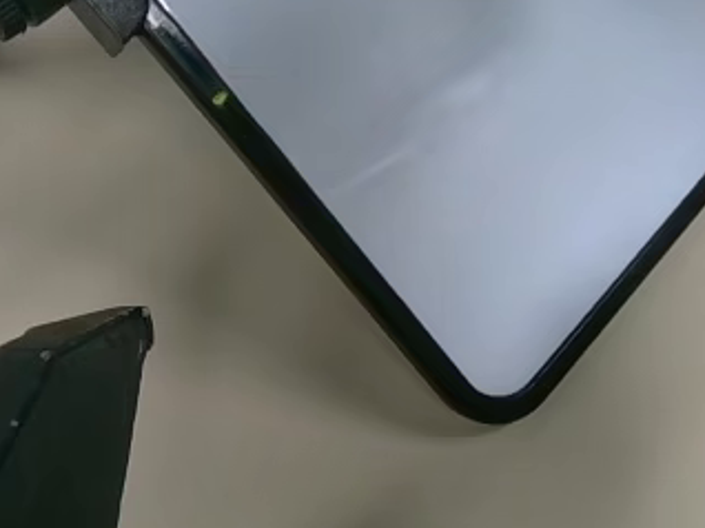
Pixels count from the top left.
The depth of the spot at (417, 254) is 4.9 in.
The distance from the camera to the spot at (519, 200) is 5.1 in.
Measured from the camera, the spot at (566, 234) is 5.3 in away.
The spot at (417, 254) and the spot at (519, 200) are 0.8 in apart.
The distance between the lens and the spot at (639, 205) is 5.5 in.
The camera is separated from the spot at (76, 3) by 4.5 in.
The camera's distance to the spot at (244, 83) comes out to 4.6 in.
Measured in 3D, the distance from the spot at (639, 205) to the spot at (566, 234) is 0.6 in.
